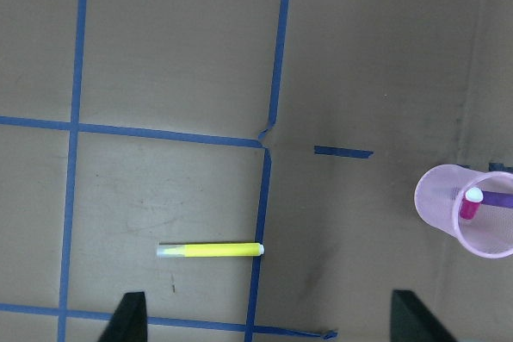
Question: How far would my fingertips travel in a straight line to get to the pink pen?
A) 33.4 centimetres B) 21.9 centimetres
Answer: A

